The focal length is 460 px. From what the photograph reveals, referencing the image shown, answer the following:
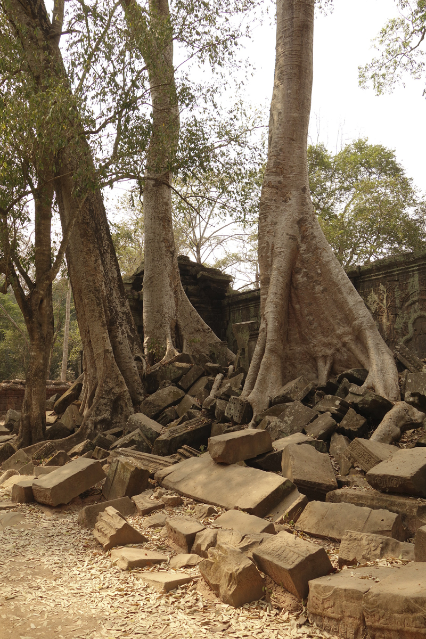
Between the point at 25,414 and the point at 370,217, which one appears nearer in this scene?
the point at 25,414

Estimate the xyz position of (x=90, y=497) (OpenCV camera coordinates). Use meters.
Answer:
(-1.04, 1.51, 3.92)

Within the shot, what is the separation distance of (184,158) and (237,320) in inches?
179

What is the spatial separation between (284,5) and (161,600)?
7514 millimetres

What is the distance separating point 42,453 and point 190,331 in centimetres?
350

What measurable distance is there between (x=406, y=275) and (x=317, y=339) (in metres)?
2.10

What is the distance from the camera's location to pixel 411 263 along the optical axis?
262 inches

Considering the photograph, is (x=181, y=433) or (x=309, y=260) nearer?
(x=181, y=433)

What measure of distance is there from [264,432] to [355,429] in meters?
0.86

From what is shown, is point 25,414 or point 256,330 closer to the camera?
point 25,414

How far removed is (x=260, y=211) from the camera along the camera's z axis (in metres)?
6.35

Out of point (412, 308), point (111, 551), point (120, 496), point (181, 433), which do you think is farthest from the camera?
point (412, 308)

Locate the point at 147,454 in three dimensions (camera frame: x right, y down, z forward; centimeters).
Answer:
(-61, 127, 433)

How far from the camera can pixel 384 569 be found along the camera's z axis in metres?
1.99

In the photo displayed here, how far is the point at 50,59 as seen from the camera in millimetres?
6211

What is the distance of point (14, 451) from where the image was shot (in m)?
5.70

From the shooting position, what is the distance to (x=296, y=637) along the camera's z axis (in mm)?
1787

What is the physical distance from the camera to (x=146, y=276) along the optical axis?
26.9ft

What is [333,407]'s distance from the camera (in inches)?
166

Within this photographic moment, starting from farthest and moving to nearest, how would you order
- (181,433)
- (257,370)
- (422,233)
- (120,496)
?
(422,233) > (257,370) > (181,433) > (120,496)

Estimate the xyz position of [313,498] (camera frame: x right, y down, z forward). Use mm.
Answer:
(673, 1201, 3094)

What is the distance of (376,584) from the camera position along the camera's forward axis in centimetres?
174

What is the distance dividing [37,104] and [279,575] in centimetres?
515
